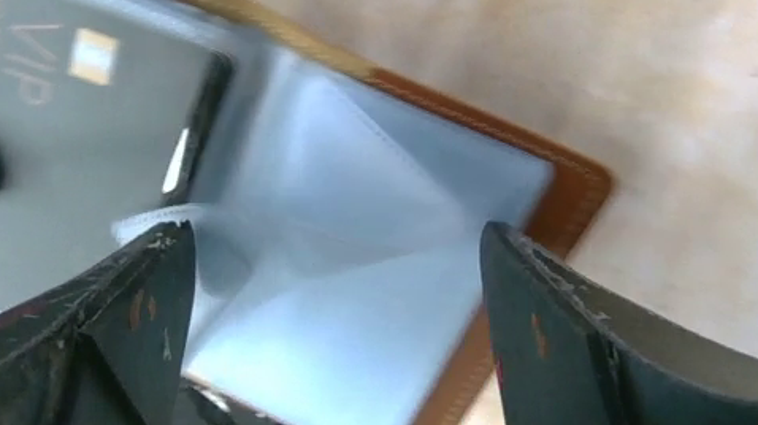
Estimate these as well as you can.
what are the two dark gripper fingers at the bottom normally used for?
grabbing and holding things
How far laterally do the gripper fingers have to travel to be aligned with the grey credit card at (x=75, y=97)? Answer in a sentence.
The arm's lateral step to align the jaws with the grey credit card at (x=75, y=97) is 2.1 inches to the left.
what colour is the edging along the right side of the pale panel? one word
brown
Is the grey credit card at (x=75, y=97) still farther away than 0.4 inches along the line the tool tip is pointing?
yep
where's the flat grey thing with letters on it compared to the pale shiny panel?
it's next to the pale panel, on its left.
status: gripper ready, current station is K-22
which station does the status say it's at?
station K-22
